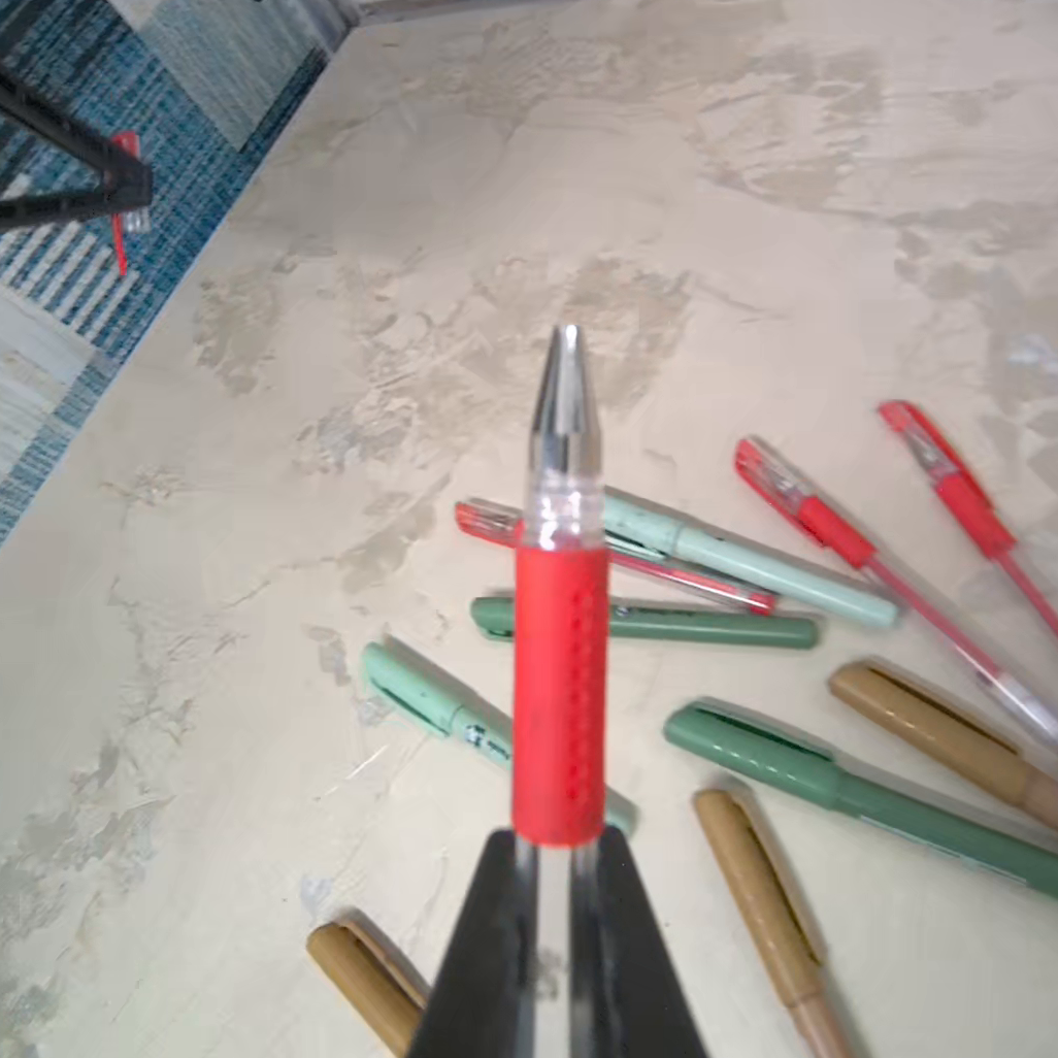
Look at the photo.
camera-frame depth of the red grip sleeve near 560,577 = 8.9 cm
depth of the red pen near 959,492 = 24.2 cm
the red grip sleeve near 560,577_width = 1.1 cm
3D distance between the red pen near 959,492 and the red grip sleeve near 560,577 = 20.8 cm
